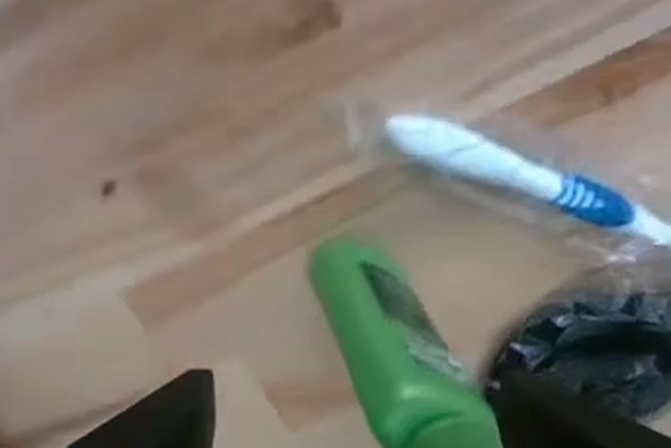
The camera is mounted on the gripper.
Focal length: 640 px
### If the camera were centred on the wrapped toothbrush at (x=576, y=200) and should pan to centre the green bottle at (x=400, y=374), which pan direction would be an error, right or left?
right

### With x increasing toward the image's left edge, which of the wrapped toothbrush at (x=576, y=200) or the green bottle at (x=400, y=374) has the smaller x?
the wrapped toothbrush

